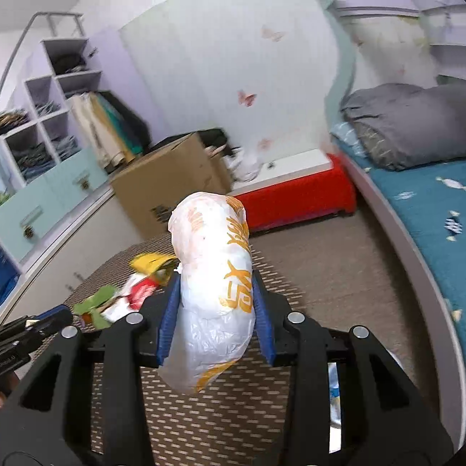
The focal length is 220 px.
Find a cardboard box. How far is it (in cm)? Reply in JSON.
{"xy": [151, 186], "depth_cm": 102.1}
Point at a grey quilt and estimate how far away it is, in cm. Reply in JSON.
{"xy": [396, 133], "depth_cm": 67.2}
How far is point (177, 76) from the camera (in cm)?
130.6
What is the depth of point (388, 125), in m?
0.70
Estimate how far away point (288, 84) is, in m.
1.21
